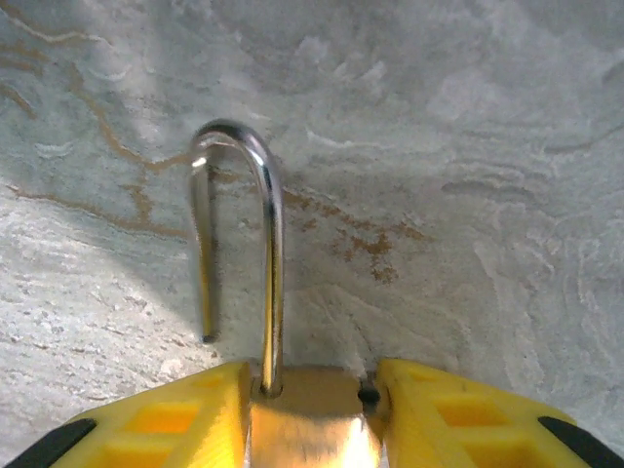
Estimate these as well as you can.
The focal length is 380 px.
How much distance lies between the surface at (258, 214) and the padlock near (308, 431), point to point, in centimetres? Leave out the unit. 4.3
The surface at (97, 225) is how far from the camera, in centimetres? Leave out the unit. 8.5
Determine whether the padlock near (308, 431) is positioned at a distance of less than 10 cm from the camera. yes
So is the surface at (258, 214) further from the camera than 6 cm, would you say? yes
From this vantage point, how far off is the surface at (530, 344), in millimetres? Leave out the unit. 85
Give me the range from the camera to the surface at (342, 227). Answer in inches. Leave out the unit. 3.1
